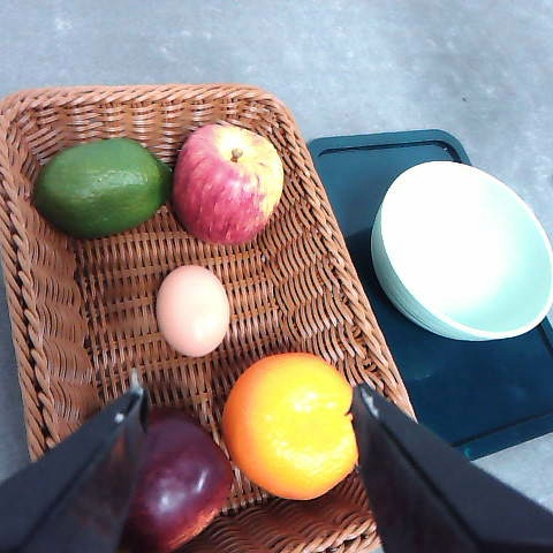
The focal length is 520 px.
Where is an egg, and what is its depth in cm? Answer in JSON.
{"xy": [191, 309], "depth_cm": 30.6}
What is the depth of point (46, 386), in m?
0.25
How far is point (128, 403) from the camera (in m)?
0.12
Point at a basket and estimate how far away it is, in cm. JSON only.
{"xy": [22, 289], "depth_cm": 26.9}
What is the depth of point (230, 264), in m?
0.37
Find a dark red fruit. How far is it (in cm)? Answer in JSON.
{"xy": [173, 482], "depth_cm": 24.5}
